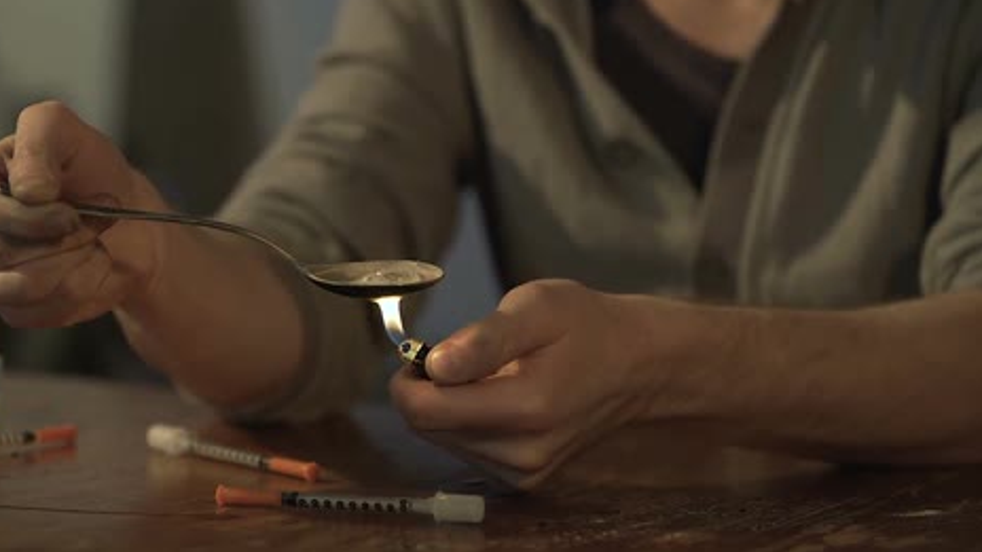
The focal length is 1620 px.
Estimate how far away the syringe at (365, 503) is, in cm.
97.6
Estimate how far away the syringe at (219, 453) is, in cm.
113.1
